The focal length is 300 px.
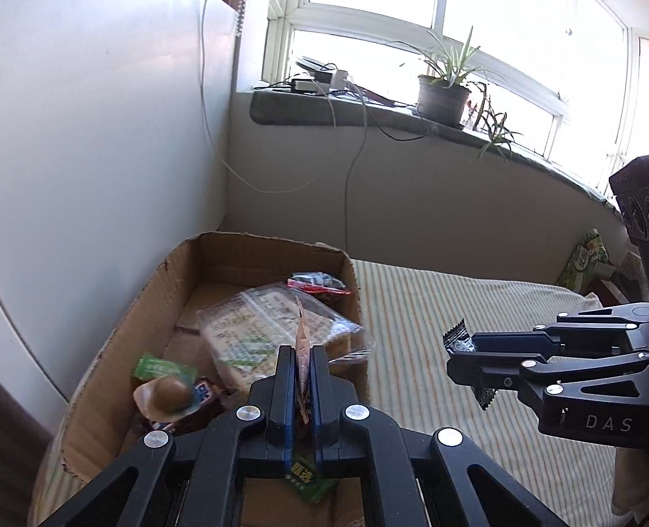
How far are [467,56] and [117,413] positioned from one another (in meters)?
0.897

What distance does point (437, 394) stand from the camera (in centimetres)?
24.5

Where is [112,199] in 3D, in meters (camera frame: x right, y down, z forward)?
(-0.210, -0.068, 0.240)

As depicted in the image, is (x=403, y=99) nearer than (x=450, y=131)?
No

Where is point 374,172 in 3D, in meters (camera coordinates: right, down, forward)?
(0.117, -0.211, 0.671)

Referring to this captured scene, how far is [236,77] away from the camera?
0.553 m

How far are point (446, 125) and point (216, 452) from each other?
0.775 m

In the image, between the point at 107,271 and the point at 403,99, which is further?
the point at 403,99

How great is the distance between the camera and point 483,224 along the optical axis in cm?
74.7

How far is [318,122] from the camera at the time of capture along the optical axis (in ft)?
2.003

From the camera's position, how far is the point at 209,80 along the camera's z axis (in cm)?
42.9

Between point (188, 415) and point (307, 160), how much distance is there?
0.599 m

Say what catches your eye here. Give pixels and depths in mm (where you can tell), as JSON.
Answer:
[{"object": "thin pink snack packet", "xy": [302, 337]}, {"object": "green carton", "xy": [586, 257]}, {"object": "black packet", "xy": [457, 340], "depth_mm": 156}, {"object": "open cardboard box", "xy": [151, 304], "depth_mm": 214}, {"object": "white wall panel", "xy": [65, 148], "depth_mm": 153}, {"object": "potted plant", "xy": [446, 90]}]

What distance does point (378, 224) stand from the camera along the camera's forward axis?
0.740 m

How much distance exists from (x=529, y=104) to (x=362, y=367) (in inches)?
71.65

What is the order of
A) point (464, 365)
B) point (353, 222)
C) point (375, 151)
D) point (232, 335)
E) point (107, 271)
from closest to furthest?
1. point (464, 365)
2. point (232, 335)
3. point (107, 271)
4. point (375, 151)
5. point (353, 222)

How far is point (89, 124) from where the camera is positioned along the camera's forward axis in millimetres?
176

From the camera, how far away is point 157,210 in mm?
351
